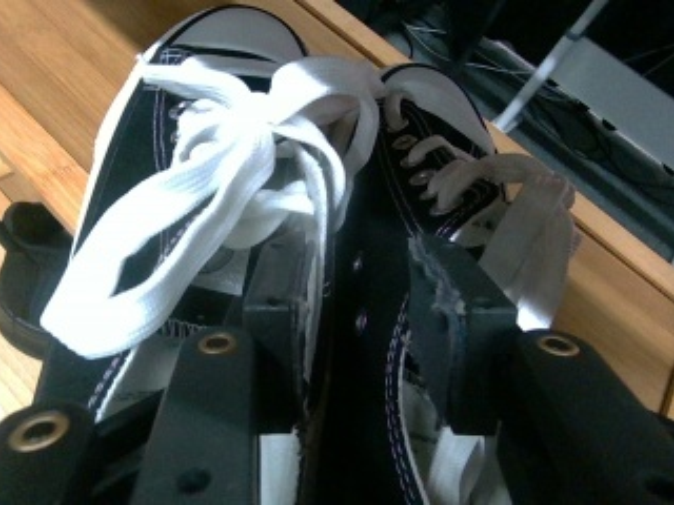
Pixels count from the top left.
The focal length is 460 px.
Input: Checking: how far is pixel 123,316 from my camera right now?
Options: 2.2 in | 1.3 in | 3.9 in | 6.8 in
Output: 3.9 in
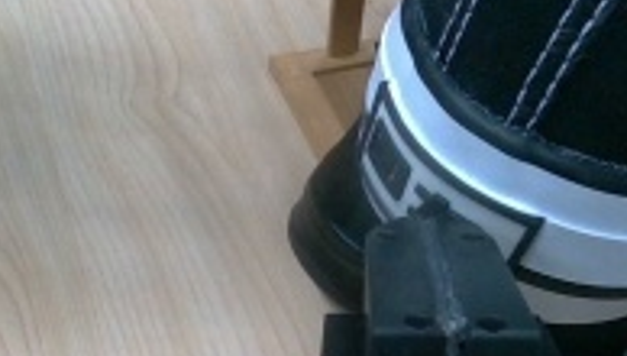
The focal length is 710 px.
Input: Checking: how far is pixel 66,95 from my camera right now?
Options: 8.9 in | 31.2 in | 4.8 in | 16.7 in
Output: 16.7 in
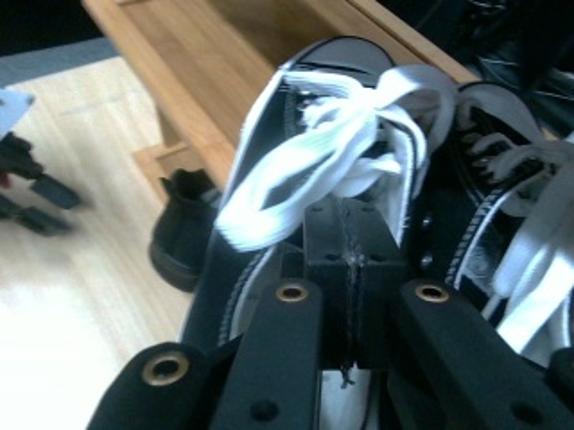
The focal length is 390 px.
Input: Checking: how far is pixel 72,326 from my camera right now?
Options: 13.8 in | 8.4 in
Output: 13.8 in
